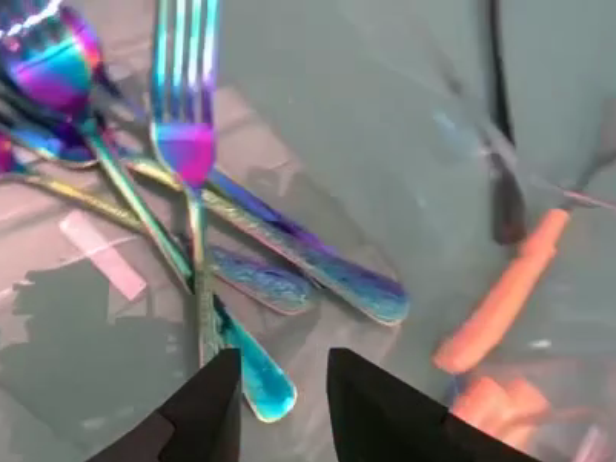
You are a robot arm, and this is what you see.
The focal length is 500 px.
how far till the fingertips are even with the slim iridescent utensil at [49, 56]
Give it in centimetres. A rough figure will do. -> 9 cm or so.
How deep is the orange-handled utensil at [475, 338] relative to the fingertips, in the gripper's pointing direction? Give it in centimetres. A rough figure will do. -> The orange-handled utensil at [475, 338]: 12 cm.
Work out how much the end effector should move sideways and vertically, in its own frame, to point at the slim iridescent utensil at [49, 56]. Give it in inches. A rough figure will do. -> You'd move 3 in to the left and 3 in up.
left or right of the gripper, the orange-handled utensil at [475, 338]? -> Confirmed: right.
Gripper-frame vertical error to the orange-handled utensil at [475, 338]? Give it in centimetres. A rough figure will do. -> For the arm to point straight at the orange-handled utensil at [475, 338], its up/down shift in the tool frame is 5 cm down.
